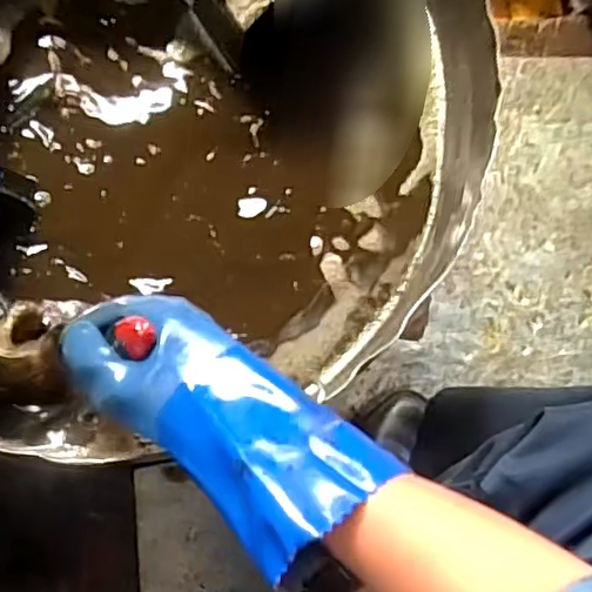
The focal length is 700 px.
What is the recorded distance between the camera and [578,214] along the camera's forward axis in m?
1.060

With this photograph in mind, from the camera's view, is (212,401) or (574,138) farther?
(574,138)

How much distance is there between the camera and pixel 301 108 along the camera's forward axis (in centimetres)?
62.6

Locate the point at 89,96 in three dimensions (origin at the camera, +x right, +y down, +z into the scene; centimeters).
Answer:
(-16.9, -15.8, 58.3)

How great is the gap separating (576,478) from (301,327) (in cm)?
23.0

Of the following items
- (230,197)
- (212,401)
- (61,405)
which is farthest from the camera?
(230,197)

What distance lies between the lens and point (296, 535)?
320mm

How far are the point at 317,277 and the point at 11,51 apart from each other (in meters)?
0.304

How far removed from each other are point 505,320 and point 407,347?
14.8 cm

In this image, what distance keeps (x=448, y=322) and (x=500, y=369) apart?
0.330ft

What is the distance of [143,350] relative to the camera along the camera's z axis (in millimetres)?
392

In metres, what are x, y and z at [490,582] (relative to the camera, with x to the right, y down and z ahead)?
(0.085, 0.127, 0.307)

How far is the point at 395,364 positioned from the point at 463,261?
0.171 meters

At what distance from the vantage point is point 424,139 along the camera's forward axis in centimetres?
65.3

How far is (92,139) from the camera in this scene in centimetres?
57.3

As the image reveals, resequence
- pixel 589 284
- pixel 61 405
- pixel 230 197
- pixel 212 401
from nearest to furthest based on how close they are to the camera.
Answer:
pixel 212 401, pixel 61 405, pixel 230 197, pixel 589 284

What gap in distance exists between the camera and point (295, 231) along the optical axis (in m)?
0.595

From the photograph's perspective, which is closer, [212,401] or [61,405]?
[212,401]

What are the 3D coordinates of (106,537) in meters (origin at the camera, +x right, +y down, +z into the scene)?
(-0.228, 0.291, 0.786)

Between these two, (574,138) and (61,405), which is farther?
(574,138)

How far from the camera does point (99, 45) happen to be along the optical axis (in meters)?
0.598

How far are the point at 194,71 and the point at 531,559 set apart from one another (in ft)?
1.531

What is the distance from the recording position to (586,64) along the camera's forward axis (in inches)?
43.01
